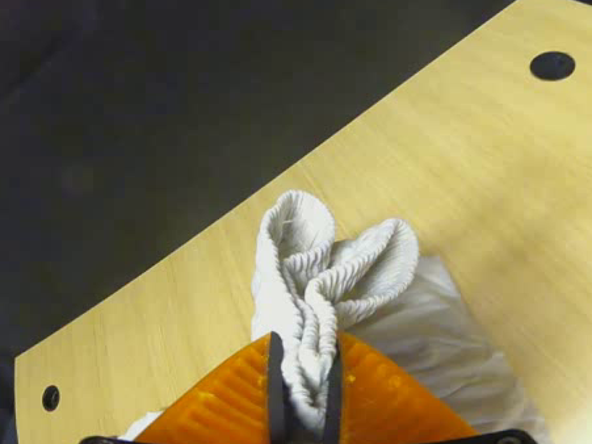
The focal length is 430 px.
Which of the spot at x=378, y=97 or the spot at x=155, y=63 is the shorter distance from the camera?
spot at x=155, y=63

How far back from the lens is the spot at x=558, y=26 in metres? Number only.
0.359

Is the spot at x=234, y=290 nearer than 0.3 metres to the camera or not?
No.

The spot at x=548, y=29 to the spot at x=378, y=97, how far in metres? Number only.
0.230

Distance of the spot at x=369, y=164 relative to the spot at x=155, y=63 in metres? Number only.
0.238

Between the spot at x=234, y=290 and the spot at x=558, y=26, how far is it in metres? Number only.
0.483

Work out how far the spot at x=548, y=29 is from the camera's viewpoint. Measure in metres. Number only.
0.366

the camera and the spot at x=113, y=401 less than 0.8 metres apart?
Yes.

